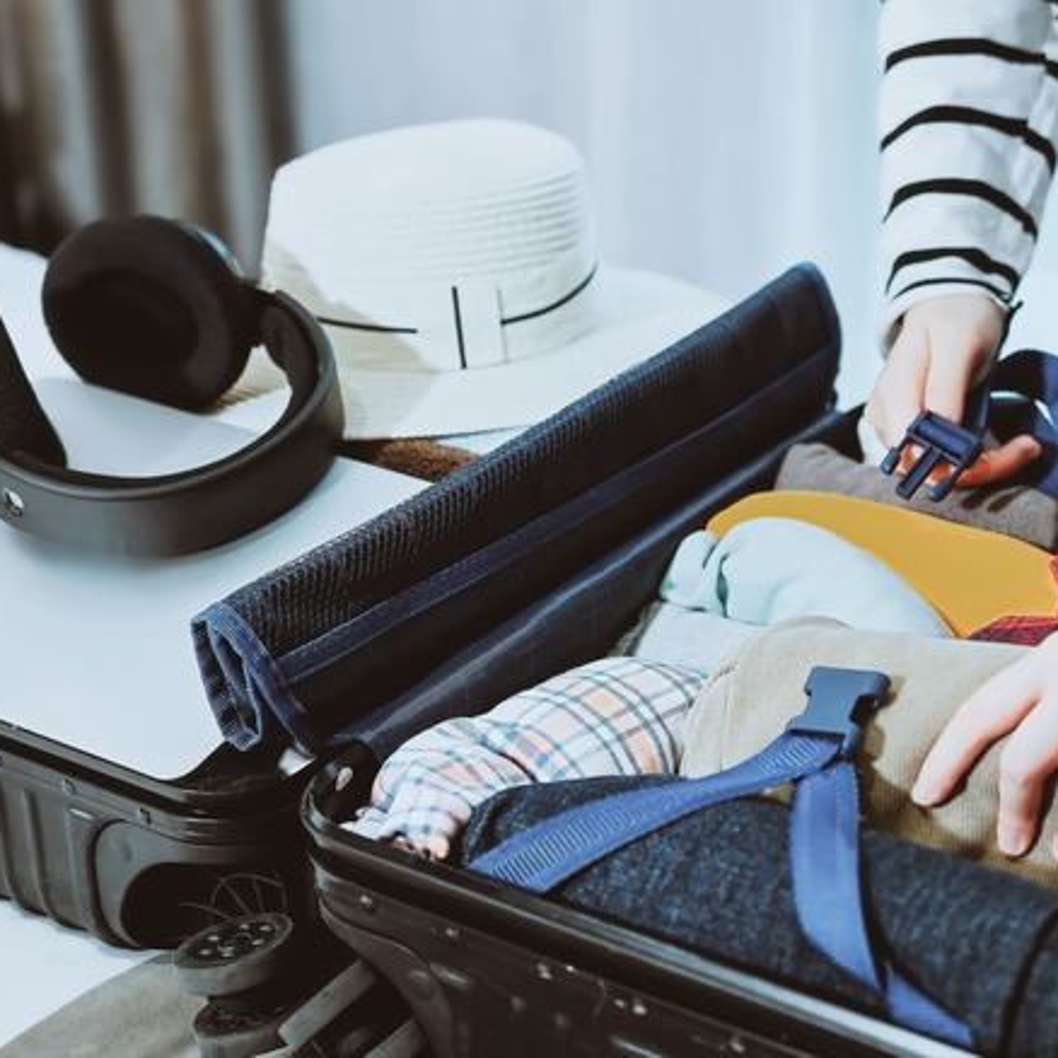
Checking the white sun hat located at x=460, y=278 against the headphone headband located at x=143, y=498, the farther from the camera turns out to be the white sun hat.
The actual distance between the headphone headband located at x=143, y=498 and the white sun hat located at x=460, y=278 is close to 33.6 cm.
